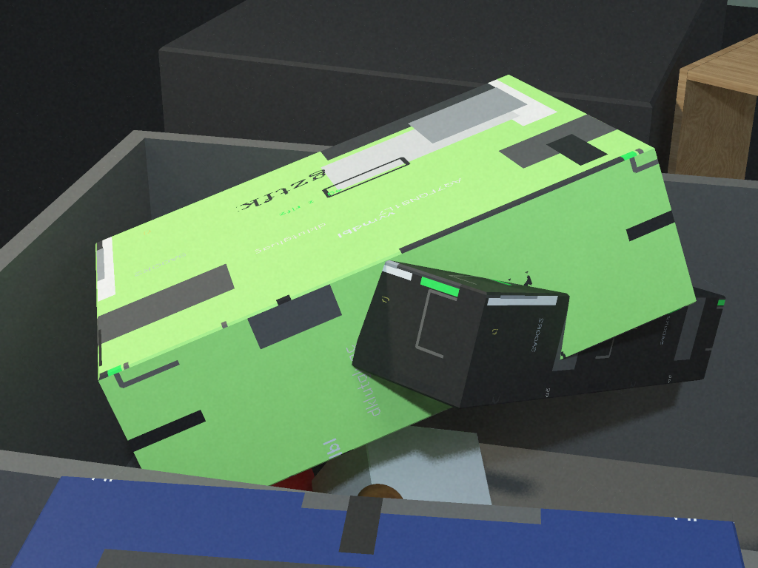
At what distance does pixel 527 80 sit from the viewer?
4.374 feet

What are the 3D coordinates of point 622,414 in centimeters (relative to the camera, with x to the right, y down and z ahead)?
(13.2, 7.1, 67.3)

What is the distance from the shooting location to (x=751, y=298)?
627mm

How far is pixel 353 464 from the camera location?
0.553m

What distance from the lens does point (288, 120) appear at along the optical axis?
1.420 meters

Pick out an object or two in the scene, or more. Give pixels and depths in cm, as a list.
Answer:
- box (515, 341): 41.3 cm

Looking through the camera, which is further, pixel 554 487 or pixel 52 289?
pixel 554 487

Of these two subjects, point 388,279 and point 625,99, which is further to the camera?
point 625,99

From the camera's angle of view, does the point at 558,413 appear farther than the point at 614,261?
Yes

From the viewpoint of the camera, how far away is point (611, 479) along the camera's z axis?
0.671m

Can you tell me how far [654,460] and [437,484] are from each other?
0.602ft

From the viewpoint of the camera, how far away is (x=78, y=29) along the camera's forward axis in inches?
168.67

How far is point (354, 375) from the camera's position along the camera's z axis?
0.426m

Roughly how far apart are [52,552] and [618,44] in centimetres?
127.5

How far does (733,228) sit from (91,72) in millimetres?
3473

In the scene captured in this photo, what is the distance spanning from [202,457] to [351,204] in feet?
0.380

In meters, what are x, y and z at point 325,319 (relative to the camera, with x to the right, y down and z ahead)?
(-0.018, 0.012, 0.417)

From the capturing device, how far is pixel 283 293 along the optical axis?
418 mm
